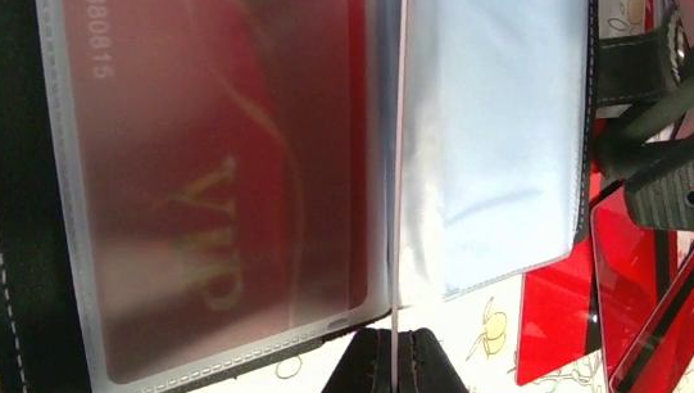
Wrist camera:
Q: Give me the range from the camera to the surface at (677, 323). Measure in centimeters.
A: about 23.4 cm
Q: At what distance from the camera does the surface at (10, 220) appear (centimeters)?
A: about 9.1 cm
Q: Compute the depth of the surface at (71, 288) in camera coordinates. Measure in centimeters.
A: about 9.7 cm
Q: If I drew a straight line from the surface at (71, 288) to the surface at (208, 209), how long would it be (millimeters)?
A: about 25 mm
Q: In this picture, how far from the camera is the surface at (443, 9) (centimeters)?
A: about 12.0 cm
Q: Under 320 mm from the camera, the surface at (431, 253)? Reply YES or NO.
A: YES
